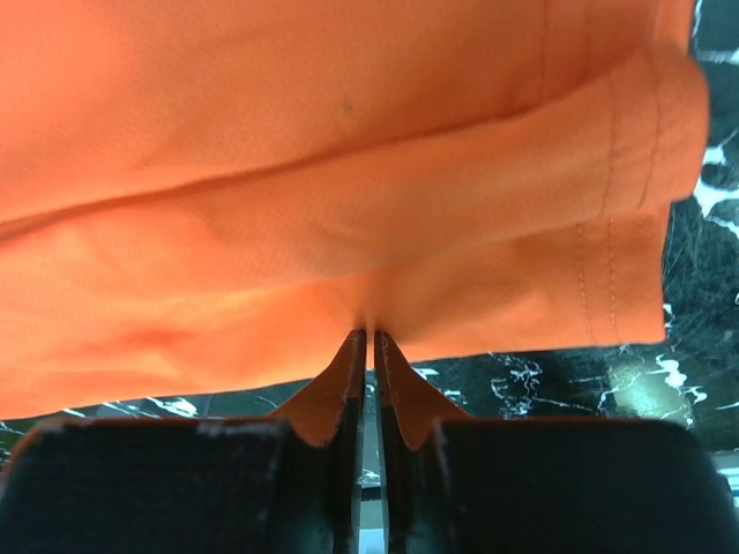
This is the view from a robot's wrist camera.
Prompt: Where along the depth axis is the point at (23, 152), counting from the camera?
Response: 4.2 in

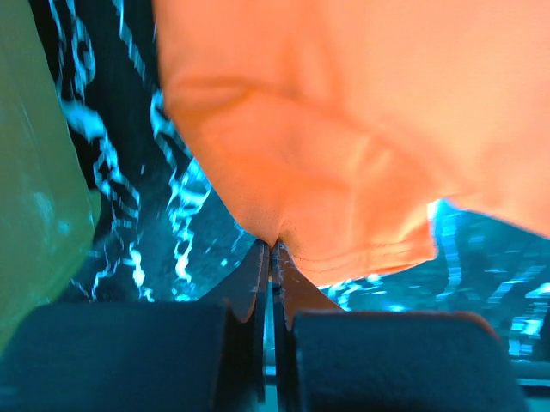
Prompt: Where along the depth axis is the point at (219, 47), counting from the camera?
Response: 7.2 in

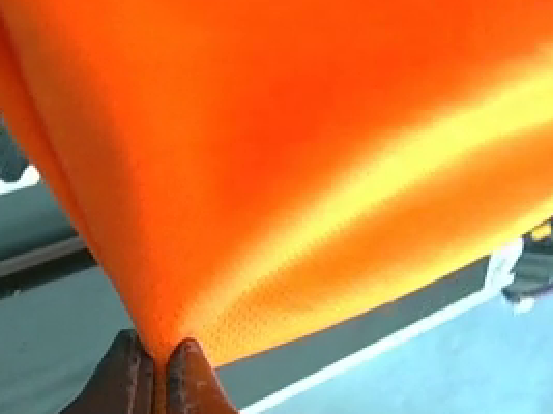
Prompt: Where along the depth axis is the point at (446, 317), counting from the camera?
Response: 19.8 in

